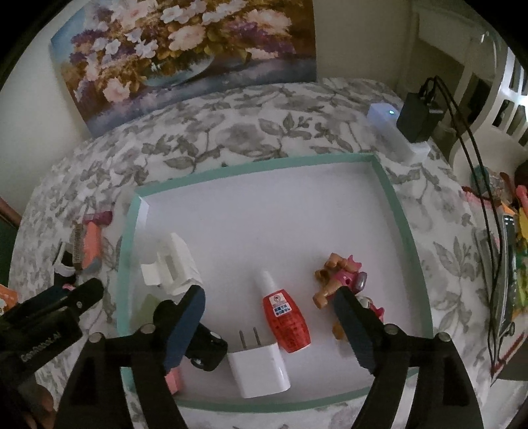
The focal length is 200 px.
Taking error as where the robot ended minus where it should be, in image x increasing rightward: if it should be at the red bottle at <286, 314> but ended at the white clip, is the error positive or negative?
negative
An arrow drawn on the photo from the white clip to the white plug points which way horizontally, left or right?
right
Of the red bottle at <286, 314> or the black adapter, which one would someone be wrong to call the one on the right in this photo?
the red bottle
Sweeping the black adapter farther from the white plug: fingers go on which side of the black adapter, right or left, in the camera view?
left
